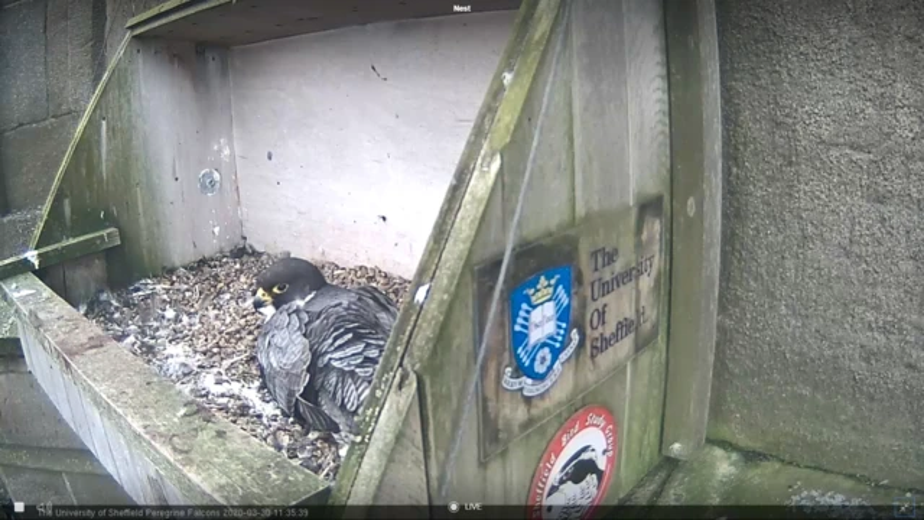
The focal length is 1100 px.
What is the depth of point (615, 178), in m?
1.254
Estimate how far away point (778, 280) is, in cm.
138.2
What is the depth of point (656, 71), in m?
1.312
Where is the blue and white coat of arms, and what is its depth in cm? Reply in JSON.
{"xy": [540, 330], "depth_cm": 117.6}
